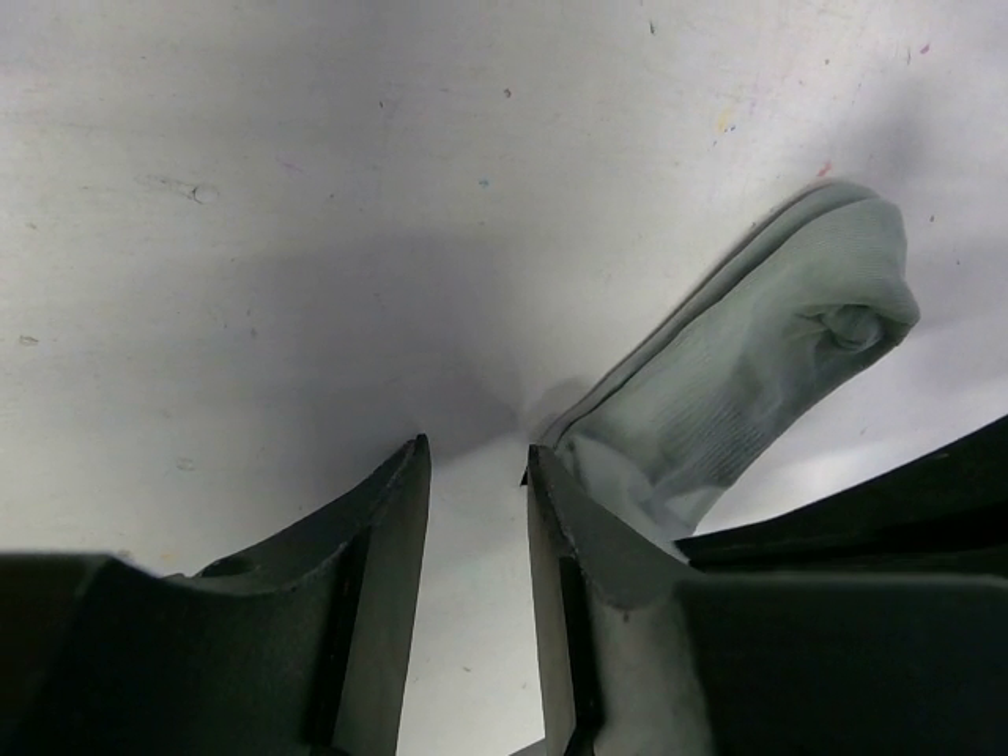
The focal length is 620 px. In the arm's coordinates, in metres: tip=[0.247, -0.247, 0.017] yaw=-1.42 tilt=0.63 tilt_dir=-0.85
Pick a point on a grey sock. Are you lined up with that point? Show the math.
Grey sock: at (756, 363)
Where the gripper would land, going straight down: (458, 434)
Offset right in the image ≈ 0.102 m
Offset up in the image ≈ -0.004 m
Image right, in the arm's axes = (cos(yaw), sin(yaw)) = (cos(-1.42), sin(-1.42)) = (0.150, -0.989)
Image up, in the arm's axes = (-sin(yaw), cos(yaw)) = (0.989, 0.150)
Move = offset right × image right + offset up × image up = 0.102 × (0.150, -0.989) + (-0.004) × (0.989, 0.150) = (0.011, -0.101) m
New position = tip + move = (0.247, -0.247) + (0.011, -0.101) = (0.258, -0.348) m
Distance to move = √(0.011² + (-0.101)²) = 0.102 m
Lined up (within 0.02 m)? 0.102 ≥ 0.02, so no
